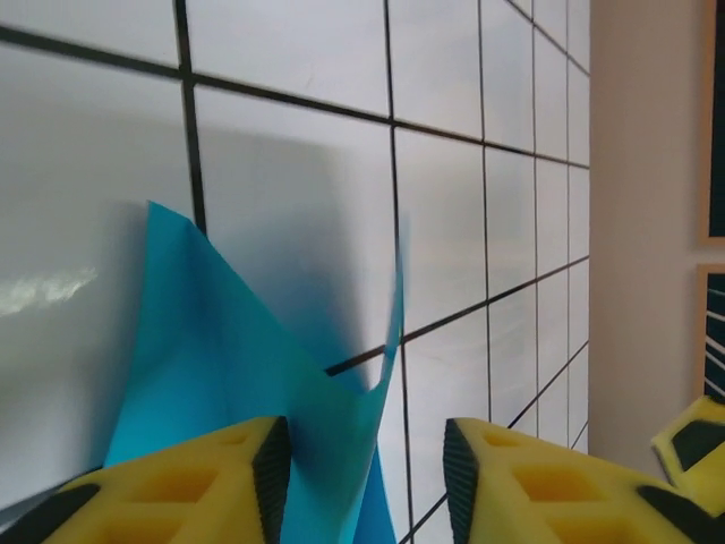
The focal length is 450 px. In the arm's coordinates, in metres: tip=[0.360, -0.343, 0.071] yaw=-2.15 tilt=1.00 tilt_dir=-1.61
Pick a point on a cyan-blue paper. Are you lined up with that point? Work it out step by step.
Cyan-blue paper: at (215, 365)
Where the gripper would land if lowered straight down: (343, 431)
Gap right in the picture ≈ 0.004 m
Gap up in the picture ≈ 0.007 m
Picture right, in the arm's axes = (cos(yaw), sin(yaw)) = (cos(-2.15), sin(-2.15)) = (-0.547, -0.837)
Picture up, in the arm's axes = (-sin(yaw), cos(yaw)) = (0.837, -0.547)
Move = gap right × picture right + gap up × picture up = 0.004 × (-0.547, -0.837) + 0.007 × (0.837, -0.547) = (0.004, -0.007) m
Goal = tip + move = (0.360, -0.343) + (0.004, -0.007) = (0.364, -0.350) m
Length of the move = √(0.004² + (-0.007)²) = 0.008 m
Lined up (within 0.02 m)? 0.008 < 0.02, so yes
